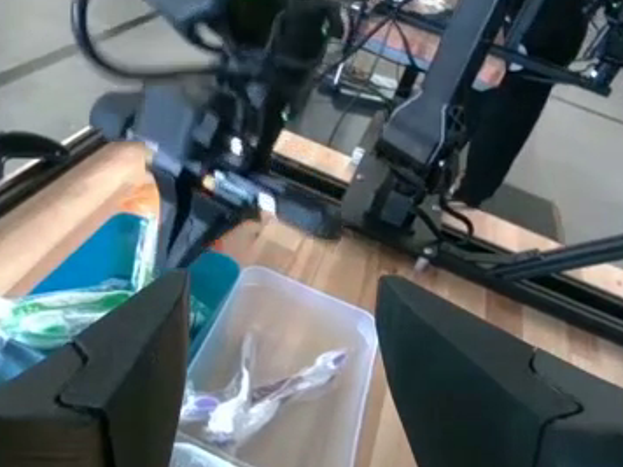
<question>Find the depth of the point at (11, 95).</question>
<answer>2.318 m</answer>
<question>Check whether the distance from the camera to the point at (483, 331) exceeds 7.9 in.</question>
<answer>Nope</answer>
